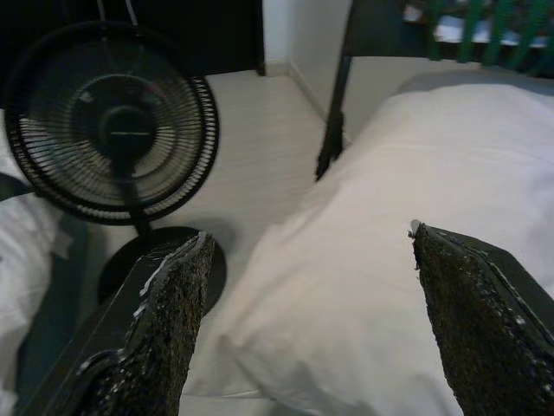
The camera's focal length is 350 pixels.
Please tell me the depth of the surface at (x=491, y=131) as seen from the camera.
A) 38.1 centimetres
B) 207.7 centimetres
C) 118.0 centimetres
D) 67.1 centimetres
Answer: A) 38.1 centimetres
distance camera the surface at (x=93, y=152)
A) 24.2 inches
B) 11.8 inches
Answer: A) 24.2 inches
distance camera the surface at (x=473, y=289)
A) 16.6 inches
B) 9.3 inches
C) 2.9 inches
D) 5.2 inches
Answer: C) 2.9 inches
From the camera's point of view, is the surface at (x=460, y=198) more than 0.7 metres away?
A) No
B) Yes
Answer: A) No
